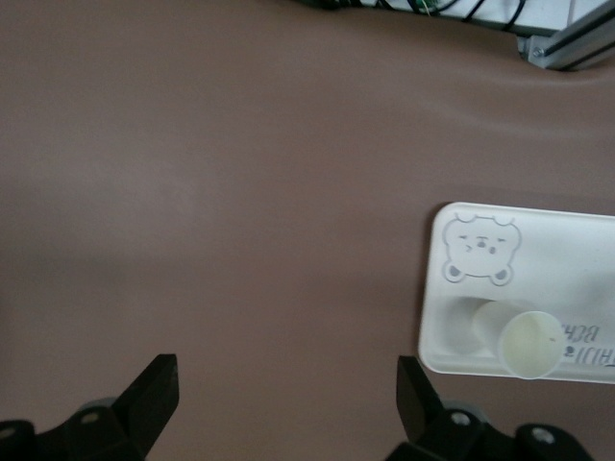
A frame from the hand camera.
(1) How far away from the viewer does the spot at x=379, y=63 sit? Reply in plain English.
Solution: Around 18.0 inches.
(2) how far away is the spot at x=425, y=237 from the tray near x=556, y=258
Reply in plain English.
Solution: Roughly 7.1 inches.
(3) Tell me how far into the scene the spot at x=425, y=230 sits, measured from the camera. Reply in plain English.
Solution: The depth is 18.8 inches.
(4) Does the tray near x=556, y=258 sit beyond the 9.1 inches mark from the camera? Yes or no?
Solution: yes
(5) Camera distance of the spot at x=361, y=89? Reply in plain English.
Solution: I'd say 18.1 inches.
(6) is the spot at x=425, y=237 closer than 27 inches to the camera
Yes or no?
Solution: yes
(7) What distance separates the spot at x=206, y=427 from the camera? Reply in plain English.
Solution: Roughly 19.0 inches.
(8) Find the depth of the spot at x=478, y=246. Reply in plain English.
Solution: Roughly 18.8 inches.
